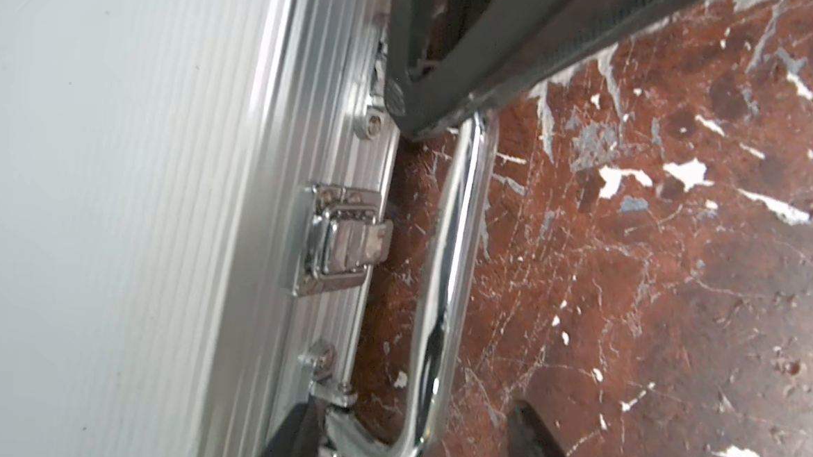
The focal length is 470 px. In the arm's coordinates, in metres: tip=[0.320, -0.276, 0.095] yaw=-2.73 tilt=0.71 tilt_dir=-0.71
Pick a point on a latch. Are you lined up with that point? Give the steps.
Latch: pixel (346, 247)
Spot straight below the gripper: (491, 342)
Offset right in the image ≈ -0.031 m
Offset up in the image ≈ 0.033 m
Image right, in the arm's axes = (cos(yaw), sin(yaw)) = (cos(-2.73), sin(-2.73)) = (-0.916, -0.400)
Image up, in the arm's axes = (-sin(yaw), cos(yaw)) = (0.400, -0.916)
Move = offset right × image right + offset up × image up = -0.031 × (-0.916, -0.400) + 0.033 × (0.400, -0.916) = (0.042, -0.018) m
Goal = tip + move = (0.320, -0.276) + (0.042, -0.018) = (0.362, -0.294) m
Length of the move = √(0.042² + (-0.018)²) = 0.046 m
Lined up (within 0.02 m)? 0.046 ≥ 0.02, so no
